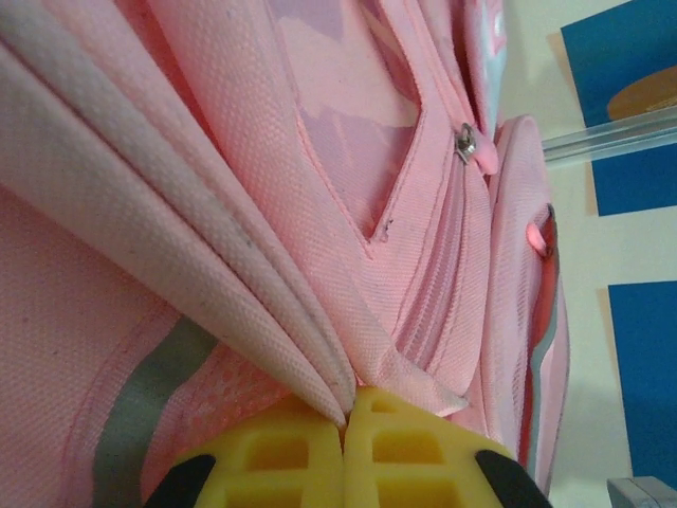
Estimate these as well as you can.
Question: What is the depth separation between the spot at (319, 318) and the spot at (660, 196), the farther of the two? Roughly is fine.
Answer: 55 centimeters

Question: Please tell me the depth of the spot at (402, 433) as seen from the camera. Roughly is fine.
Answer: 7 centimeters

Question: What is the distance between the spot at (660, 196) and the spot at (207, 376), measured point to point? Roughly is fine.
Answer: 75 centimeters

Question: Estimate the real-world distance between the spot at (402, 433) and the spot at (259, 257). Roughly is fine.
Answer: 4 centimeters

Question: does the camera sit more than 2.9 centimeters from the spot at (259, 257)
Answer: Yes

Question: Camera distance of the spot at (218, 435)? Roughly is fine.
Answer: 7 centimeters

Question: Distance of the spot at (207, 376) from the lens? Roughly is fine.
Answer: 8 centimeters

Question: What's the 3D distance the spot at (319, 318) to the spot at (651, 216)? Roughly is fine.
Answer: 73 centimeters

